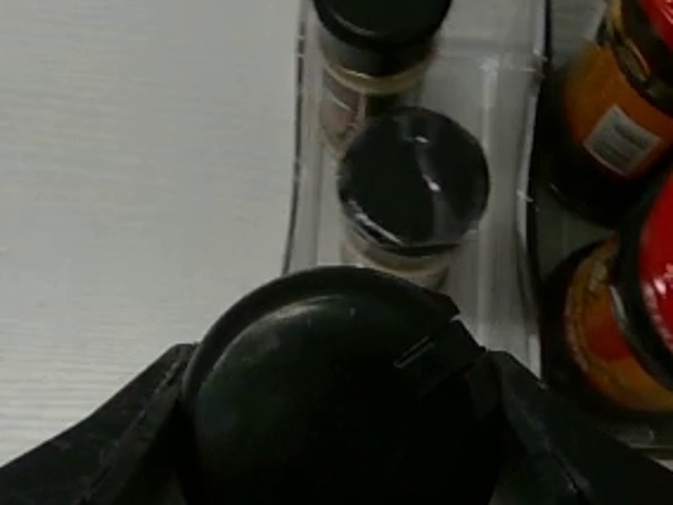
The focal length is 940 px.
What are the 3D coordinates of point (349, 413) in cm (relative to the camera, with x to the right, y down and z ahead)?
(0.2, 2.0, 11.5)

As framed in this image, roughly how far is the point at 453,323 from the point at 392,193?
0.121m

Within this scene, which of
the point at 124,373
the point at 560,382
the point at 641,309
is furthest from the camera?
the point at 124,373

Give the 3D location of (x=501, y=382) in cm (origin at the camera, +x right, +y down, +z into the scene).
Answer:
(2.2, 1.7, 12.4)

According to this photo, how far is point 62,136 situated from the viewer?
35.7 cm

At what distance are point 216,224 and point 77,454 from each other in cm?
25.5

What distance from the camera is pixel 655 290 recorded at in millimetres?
216

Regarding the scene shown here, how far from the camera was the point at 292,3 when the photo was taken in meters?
0.373

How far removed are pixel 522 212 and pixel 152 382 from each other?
0.212m

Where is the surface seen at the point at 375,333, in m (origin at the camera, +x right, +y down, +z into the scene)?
(0.005, 0.010, 0.117)

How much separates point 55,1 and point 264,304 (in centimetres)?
29.0

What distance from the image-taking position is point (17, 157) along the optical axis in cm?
35.4

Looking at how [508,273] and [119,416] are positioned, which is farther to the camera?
[508,273]

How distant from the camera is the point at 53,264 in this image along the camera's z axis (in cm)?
34.6

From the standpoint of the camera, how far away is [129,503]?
95 mm

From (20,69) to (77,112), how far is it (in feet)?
0.096

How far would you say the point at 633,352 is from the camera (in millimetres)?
238

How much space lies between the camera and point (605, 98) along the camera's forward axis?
283mm

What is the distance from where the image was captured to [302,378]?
0.378 feet

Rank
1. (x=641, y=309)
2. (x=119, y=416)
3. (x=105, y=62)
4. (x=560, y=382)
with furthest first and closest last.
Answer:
(x=105, y=62), (x=560, y=382), (x=641, y=309), (x=119, y=416)

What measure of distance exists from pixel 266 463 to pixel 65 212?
0.257 meters

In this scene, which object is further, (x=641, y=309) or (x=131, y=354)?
(x=131, y=354)

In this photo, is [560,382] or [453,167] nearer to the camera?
[453,167]
